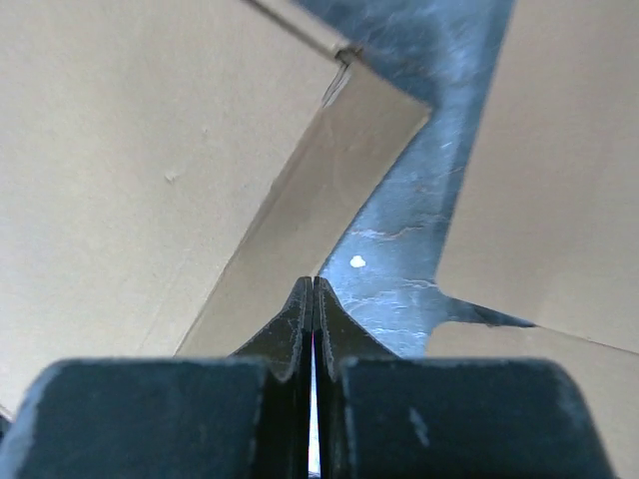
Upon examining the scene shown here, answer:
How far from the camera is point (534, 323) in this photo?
18.6 centimetres

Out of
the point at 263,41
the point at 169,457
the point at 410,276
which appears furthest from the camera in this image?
the point at 410,276

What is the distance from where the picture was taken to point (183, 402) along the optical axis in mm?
32

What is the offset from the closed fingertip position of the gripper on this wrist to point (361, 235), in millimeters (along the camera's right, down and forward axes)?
(25, -21, 52)

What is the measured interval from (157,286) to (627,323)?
0.21 metres

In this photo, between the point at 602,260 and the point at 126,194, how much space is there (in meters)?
0.21

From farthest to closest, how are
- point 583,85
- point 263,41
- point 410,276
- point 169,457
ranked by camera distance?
1. point 410,276
2. point 583,85
3. point 263,41
4. point 169,457

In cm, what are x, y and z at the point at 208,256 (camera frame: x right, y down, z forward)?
(-4.6, 0.7, 16.6)

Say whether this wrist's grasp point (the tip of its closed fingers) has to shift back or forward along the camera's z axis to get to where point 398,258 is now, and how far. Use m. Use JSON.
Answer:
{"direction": "forward", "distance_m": 0.050}

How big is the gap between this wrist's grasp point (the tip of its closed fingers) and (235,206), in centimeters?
4.4

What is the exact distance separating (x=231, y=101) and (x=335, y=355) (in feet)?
0.33

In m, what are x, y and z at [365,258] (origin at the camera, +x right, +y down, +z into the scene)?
(0.025, 0.010, 0.204)

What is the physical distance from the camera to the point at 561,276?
17.8 cm

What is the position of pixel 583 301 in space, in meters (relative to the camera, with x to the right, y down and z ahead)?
(0.123, 0.029, 0.179)

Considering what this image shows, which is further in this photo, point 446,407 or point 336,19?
point 336,19

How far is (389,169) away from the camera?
0.19 metres

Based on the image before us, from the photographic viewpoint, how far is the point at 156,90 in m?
0.14

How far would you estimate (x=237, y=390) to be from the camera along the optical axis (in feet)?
0.11

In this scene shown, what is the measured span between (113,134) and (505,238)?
6.73 inches

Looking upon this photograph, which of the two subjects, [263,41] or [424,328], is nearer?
[263,41]

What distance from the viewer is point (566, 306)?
0.594 ft

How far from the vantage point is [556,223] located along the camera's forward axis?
0.563 feet

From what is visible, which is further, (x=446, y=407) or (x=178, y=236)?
(x=178, y=236)

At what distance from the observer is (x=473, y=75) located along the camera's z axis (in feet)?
0.55

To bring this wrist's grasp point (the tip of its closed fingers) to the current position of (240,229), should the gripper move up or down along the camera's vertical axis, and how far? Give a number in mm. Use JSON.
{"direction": "up", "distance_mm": 23}

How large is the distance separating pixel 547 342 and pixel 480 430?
0.19 m

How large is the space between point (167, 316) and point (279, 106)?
0.351 feet
